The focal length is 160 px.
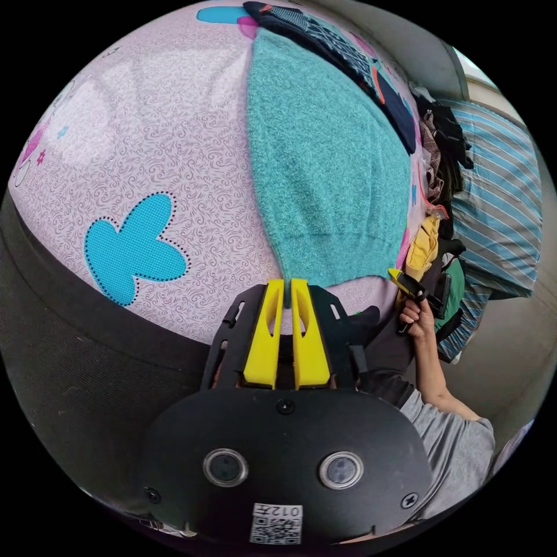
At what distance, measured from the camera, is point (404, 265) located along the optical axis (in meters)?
0.534

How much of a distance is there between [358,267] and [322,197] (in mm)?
165

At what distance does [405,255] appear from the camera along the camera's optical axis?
0.513 metres

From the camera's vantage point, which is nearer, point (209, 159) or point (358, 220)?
point (209, 159)

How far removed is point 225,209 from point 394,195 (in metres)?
0.397

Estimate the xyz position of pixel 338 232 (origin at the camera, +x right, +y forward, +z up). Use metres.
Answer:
(0.088, 0.227, 0.074)

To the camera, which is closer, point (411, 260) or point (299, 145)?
point (299, 145)

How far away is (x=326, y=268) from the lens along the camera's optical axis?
9.57 inches

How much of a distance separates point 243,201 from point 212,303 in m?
0.113

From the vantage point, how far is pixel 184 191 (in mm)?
119

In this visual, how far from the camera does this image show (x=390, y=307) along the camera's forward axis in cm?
58.1

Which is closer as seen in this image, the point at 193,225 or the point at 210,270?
the point at 193,225

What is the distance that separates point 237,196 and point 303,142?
4.14 inches

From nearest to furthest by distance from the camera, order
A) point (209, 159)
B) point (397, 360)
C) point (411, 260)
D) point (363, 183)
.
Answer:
point (209, 159) < point (363, 183) < point (397, 360) < point (411, 260)

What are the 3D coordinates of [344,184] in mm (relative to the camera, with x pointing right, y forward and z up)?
(97, 205, 144)

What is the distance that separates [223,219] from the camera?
148mm

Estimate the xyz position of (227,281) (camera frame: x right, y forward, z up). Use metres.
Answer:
(-0.055, 0.171, 0.001)

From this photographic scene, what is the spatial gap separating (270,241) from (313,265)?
0.079m

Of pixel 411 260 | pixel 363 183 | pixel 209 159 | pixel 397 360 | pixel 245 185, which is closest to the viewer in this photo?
pixel 209 159

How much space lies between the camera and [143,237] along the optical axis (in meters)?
0.111

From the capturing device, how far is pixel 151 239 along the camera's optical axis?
11.6 cm

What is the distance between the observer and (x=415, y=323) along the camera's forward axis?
13.93 inches

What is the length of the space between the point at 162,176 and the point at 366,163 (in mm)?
293
